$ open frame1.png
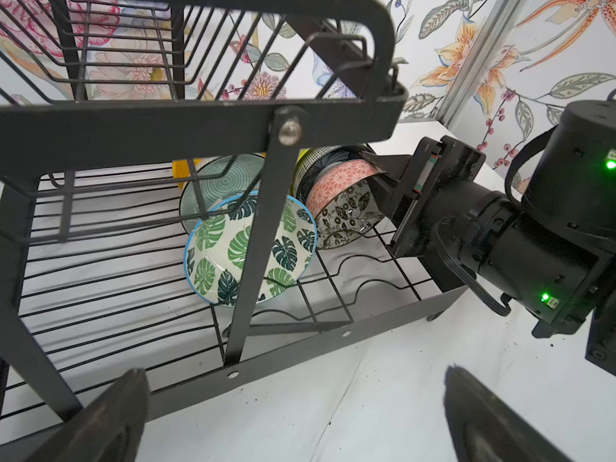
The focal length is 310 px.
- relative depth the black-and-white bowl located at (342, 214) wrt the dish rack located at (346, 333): 89 millimetres
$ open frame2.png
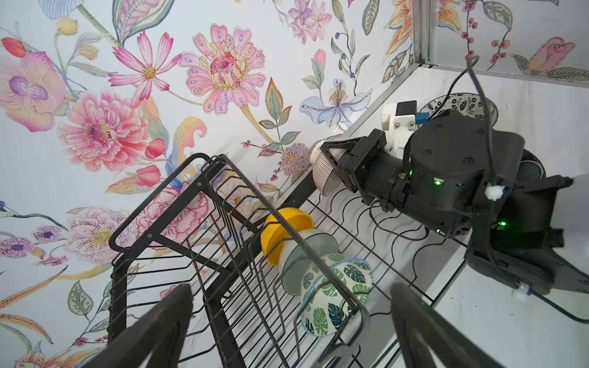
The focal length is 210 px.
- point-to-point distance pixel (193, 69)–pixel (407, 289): 406 millimetres
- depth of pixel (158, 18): 301 millimetres
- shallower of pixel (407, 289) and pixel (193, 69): pixel (407, 289)
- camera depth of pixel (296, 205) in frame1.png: 274 millimetres
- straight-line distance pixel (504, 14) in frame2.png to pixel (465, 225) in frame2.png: 502 millimetres
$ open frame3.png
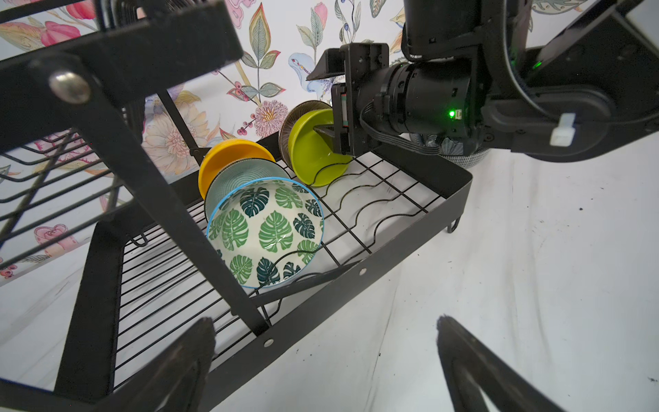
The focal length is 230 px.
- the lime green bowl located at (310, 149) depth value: 369 millimetres
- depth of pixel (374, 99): 209 millimetres
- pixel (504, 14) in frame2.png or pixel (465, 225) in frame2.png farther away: pixel (504, 14) in frame2.png
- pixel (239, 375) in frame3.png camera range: 191 millimetres
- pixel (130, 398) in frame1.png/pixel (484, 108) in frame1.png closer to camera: pixel (130, 398) in frame1.png
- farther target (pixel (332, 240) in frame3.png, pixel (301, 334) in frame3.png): pixel (332, 240) in frame3.png
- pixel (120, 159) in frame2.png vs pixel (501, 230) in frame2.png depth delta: 168 millimetres
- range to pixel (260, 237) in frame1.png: 132 millimetres
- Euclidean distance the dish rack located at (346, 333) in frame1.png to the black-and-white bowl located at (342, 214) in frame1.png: 132 millimetres
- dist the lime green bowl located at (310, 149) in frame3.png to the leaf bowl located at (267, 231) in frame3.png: 145 millimetres
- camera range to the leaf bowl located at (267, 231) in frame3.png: 291 millimetres
